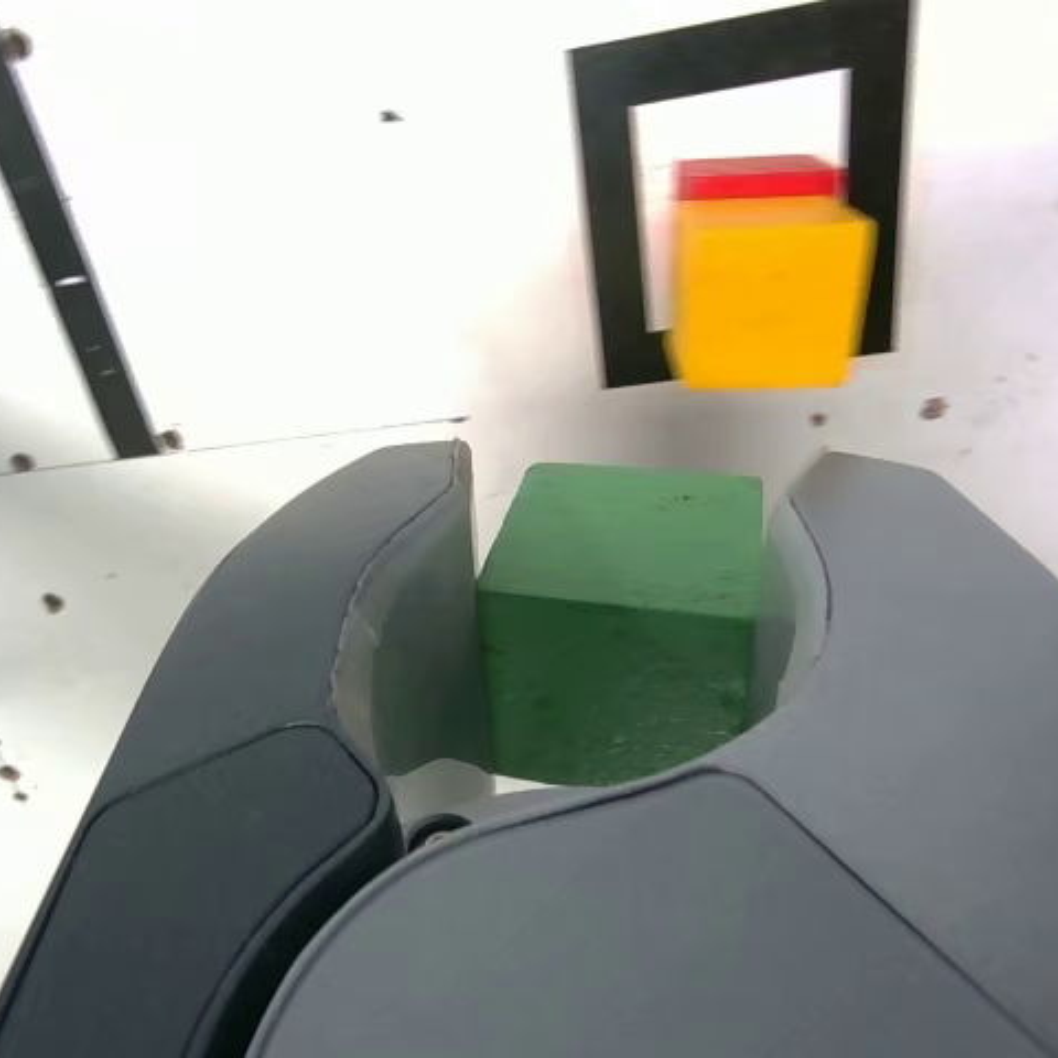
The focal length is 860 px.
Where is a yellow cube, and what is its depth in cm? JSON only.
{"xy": [770, 270], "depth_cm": 20.4}
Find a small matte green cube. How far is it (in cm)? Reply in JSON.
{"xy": [622, 571], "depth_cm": 12.1}
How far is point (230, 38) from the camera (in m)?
0.260
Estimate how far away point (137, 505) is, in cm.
34.4
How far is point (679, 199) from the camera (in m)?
0.248
